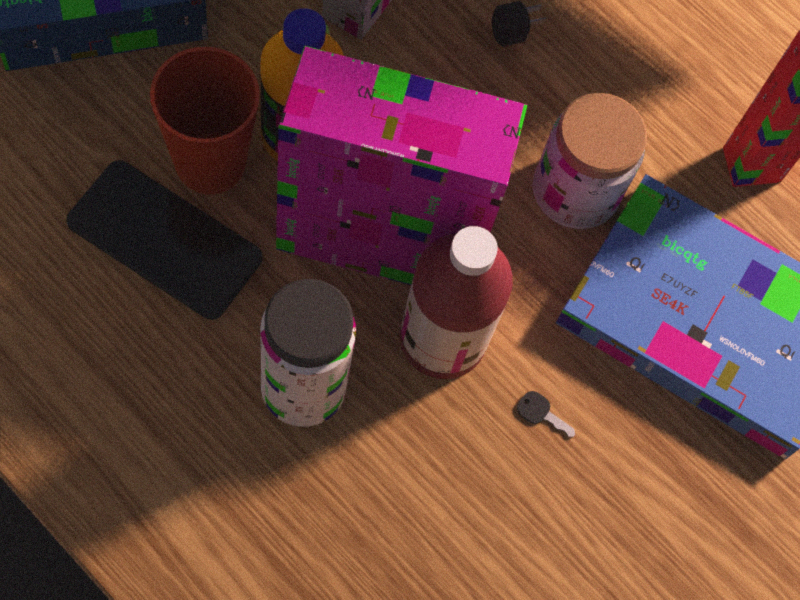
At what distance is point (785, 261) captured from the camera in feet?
3.656

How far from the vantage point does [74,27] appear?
111.3cm

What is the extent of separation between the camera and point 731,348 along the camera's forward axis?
108.4 cm

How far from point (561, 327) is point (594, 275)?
49 mm

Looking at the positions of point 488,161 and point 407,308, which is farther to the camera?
point 407,308

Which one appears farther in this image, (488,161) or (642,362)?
(642,362)

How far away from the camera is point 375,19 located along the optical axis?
1.191 meters

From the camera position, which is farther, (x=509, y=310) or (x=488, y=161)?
(x=509, y=310)

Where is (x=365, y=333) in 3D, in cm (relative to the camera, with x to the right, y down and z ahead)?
(-2.7, 2.6, 109.5)

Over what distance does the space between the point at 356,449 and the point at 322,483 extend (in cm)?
3.6

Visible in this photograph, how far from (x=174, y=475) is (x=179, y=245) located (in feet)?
0.590

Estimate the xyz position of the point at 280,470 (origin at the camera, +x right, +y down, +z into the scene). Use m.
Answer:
(-0.088, 0.126, 1.050)

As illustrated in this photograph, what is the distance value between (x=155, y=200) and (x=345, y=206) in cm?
18.3

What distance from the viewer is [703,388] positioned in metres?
1.070

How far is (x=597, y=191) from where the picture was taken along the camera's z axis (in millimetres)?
1072

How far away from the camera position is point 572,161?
1.054 m

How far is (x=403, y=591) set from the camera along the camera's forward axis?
1.026 meters
